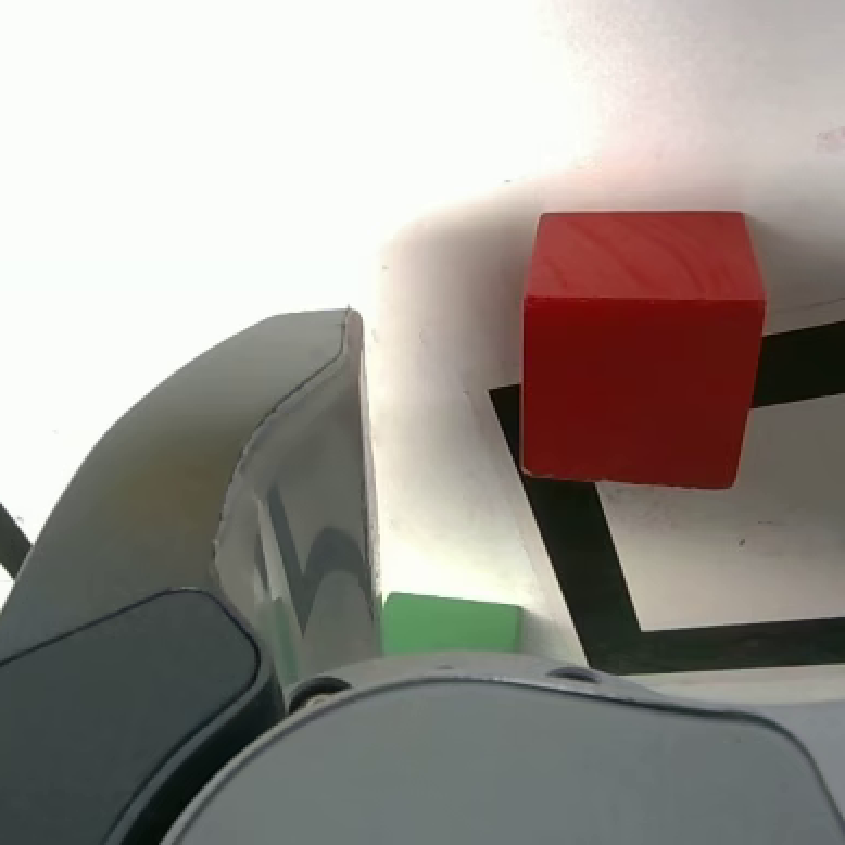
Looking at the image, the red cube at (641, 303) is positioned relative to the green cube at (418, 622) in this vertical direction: up.
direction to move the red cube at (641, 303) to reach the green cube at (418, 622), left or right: left
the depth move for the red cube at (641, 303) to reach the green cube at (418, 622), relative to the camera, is farther
